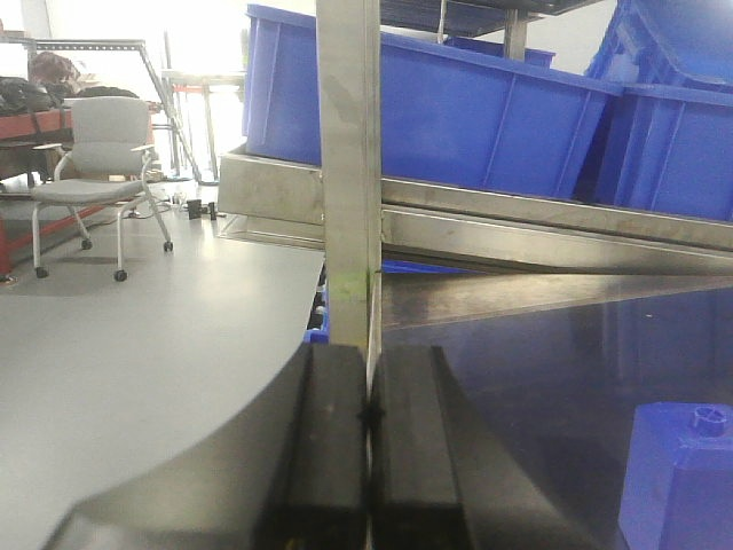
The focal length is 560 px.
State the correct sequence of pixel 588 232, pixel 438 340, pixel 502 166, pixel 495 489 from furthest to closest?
pixel 502 166 → pixel 588 232 → pixel 438 340 → pixel 495 489

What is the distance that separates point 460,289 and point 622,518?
0.33 m

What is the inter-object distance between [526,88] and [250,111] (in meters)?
0.33

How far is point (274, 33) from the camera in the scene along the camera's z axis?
2.101 feet

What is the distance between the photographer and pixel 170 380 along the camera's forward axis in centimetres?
162.6

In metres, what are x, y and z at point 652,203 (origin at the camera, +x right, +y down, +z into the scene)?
(0.363, -0.056, 0.681)

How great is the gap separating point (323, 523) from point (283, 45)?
2.088 feet

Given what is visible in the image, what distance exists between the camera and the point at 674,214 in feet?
2.22

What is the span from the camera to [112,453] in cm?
133.1

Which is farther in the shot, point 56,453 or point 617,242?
point 56,453

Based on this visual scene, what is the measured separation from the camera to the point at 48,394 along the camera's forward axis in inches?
61.67

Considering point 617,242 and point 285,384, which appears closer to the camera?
point 285,384

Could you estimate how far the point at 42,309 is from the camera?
2112mm

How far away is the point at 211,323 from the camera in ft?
6.49

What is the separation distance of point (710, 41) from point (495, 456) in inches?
40.82

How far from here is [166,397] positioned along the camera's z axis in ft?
5.08

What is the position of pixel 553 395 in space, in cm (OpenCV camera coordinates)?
(14.4, 10.2, 39.9)

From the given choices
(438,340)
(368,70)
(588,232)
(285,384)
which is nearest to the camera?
(285,384)

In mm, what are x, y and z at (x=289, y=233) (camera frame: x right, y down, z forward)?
(-71, -20, 675)

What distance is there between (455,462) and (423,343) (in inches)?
15.87

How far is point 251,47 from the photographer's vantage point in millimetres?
660

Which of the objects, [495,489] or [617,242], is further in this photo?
[617,242]

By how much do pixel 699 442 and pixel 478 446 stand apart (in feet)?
0.68
